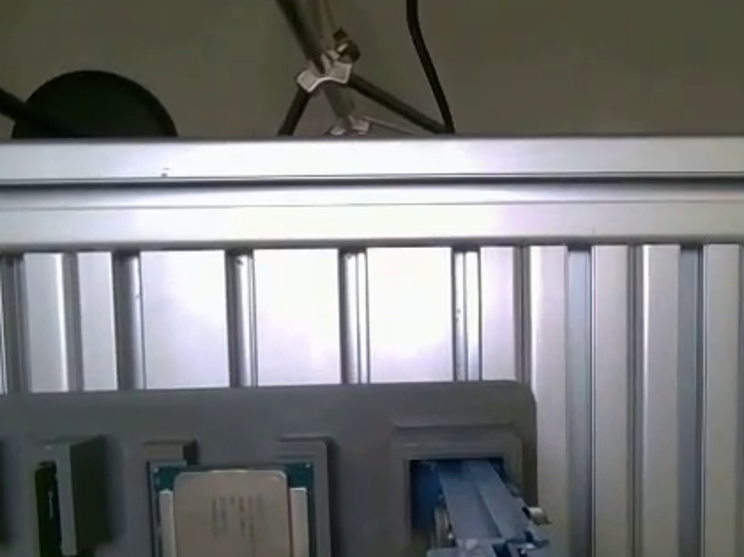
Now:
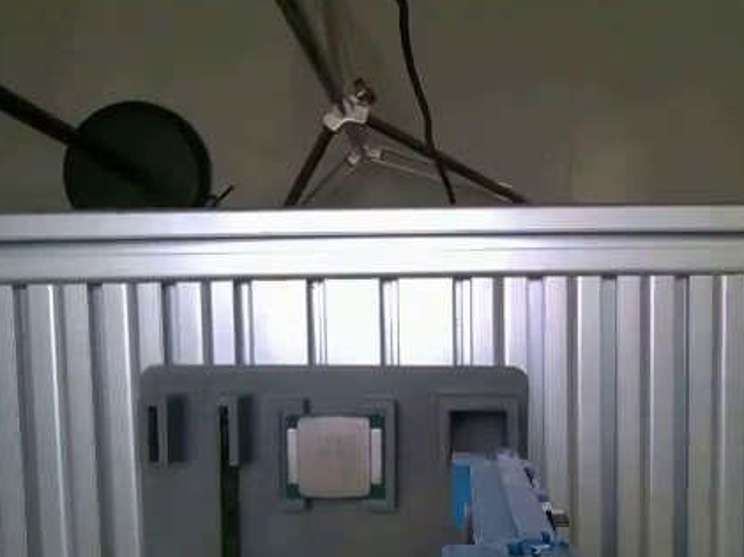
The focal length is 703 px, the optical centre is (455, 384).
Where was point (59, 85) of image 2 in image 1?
[6, 49]
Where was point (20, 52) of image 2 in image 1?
out of view
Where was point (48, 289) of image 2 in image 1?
out of view
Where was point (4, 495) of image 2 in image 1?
out of view
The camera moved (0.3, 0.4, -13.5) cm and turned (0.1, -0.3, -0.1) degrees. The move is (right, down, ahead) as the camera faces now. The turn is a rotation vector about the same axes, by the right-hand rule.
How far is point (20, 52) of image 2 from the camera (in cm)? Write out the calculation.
Match in image 1: out of view, so can't triangulate
Depth by eye: about 120.2 cm
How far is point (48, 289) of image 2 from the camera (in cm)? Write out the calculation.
Match in image 1: out of view, so can't triangulate
Depth by eye: about 38.1 cm
